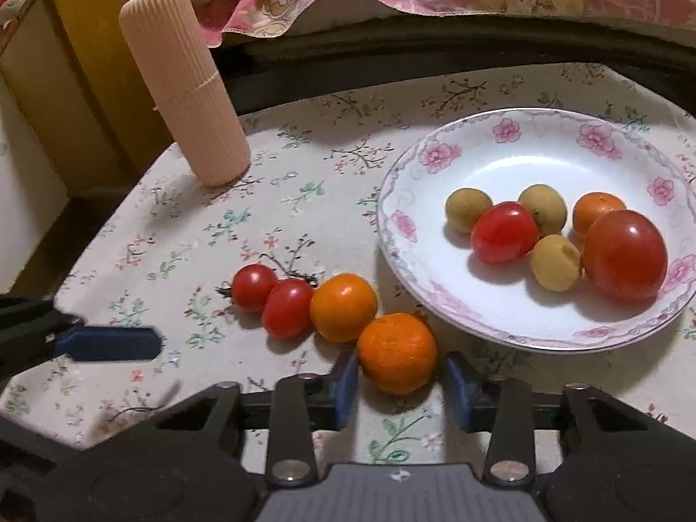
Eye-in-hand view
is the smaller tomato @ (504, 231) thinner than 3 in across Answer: Yes
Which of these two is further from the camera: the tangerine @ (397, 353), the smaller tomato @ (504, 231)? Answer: The smaller tomato
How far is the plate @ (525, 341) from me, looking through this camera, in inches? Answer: 5.4 in
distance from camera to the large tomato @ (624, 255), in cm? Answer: 14.2 cm
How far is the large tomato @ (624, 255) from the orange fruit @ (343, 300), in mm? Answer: 132 mm
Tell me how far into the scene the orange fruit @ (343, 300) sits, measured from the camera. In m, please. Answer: 0.178 m
